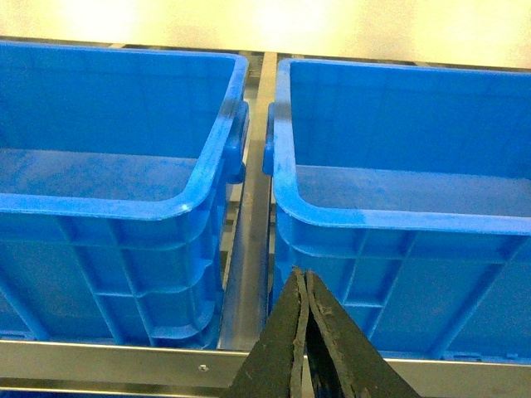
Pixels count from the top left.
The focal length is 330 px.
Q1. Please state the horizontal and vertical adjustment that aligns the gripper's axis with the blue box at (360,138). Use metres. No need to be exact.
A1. 0.11 m to the right and 0.09 m down

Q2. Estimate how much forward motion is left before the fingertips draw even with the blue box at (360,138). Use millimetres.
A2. ~398 mm

